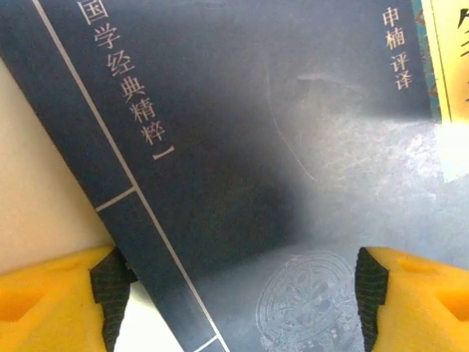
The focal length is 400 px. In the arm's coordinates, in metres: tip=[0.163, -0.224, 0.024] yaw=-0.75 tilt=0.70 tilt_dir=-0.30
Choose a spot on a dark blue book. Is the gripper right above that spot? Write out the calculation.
Dark blue book: pixel (280, 75)
Where the gripper would land: (232, 261)
Offset right in the image ≈ 0.007 m
Offset up in the image ≈ 0.045 m
Image right, in the arm's axes = (cos(yaw), sin(yaw)) = (cos(-0.75), sin(-0.75)) = (0.732, -0.682)
Image up, in the arm's axes = (-sin(yaw), cos(yaw)) = (0.682, 0.732)
Move = offset right × image right + offset up × image up = 0.007 × (0.732, -0.682) + 0.045 × (0.682, 0.732) = (0.036, 0.028) m
Target = tip + move = (0.163, -0.224) + (0.036, 0.028) = (0.199, -0.196) m
Distance to move = √(0.036² + 0.028²) = 0.046 m
Lined up (within 0.02 m)? 0.046 ≥ 0.02, so no
